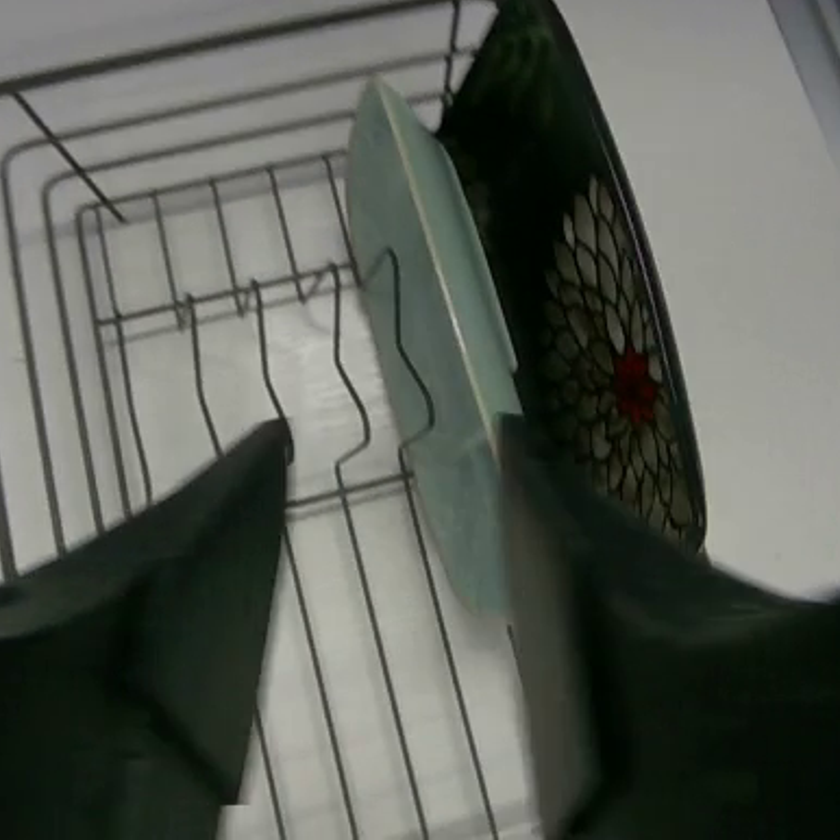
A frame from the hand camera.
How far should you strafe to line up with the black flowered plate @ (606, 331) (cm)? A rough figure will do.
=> It comes to 7 cm right.
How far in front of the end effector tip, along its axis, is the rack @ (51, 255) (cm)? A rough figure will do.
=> That'd be 23 cm.
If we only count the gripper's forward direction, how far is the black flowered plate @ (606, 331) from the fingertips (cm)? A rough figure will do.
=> Estimated 10 cm.
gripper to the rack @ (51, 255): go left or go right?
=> Left!
